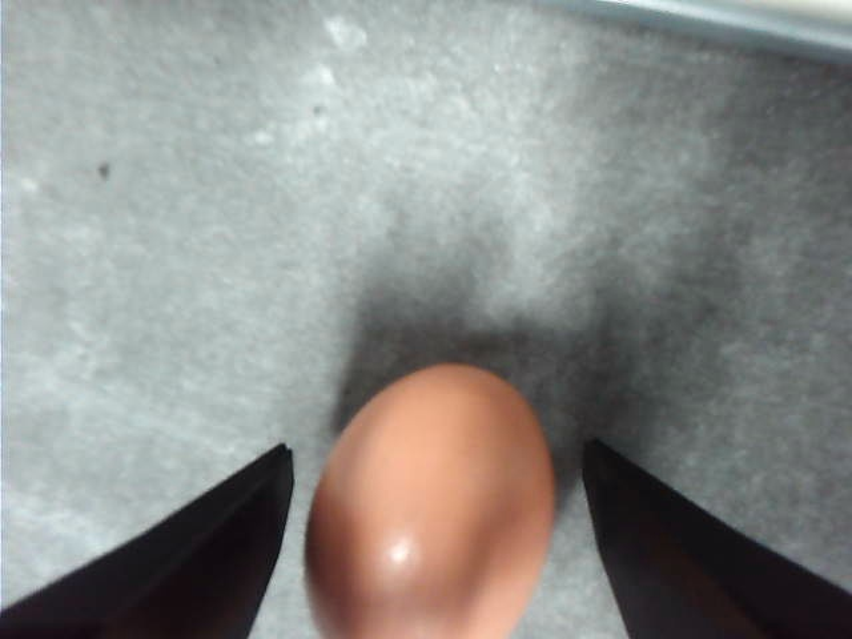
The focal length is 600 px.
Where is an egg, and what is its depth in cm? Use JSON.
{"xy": [430, 522], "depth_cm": 9.3}
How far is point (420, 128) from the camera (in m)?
0.13
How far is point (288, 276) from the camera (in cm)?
13.8
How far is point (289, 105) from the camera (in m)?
0.14
